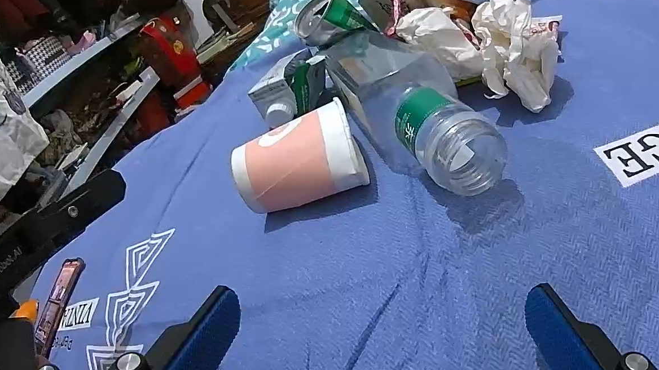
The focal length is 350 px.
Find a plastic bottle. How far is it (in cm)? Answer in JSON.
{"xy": [399, 92], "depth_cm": 19.8}
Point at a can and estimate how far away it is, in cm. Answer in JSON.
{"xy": [330, 18], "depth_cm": 28.9}
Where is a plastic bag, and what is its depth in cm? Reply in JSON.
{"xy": [521, 50], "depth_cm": 19.2}
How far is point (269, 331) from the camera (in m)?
0.174
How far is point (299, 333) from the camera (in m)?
0.167
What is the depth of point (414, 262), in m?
0.174
